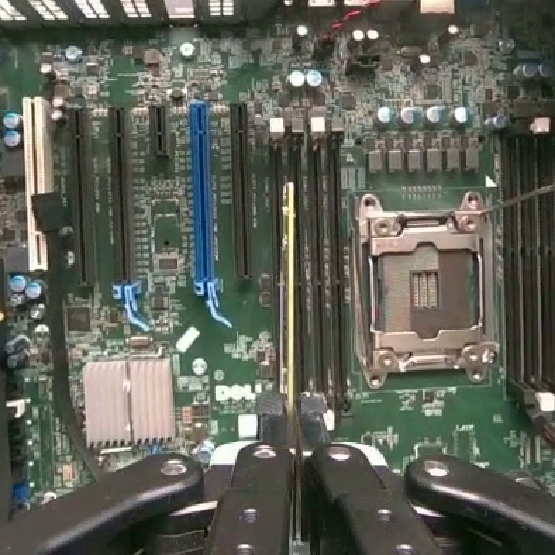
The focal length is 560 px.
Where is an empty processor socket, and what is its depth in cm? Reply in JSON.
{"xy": [426, 288], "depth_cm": 29.6}
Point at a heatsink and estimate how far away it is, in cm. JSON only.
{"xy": [130, 399], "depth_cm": 28.4}
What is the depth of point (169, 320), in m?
0.292
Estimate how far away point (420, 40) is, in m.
0.296
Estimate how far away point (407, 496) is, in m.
0.098
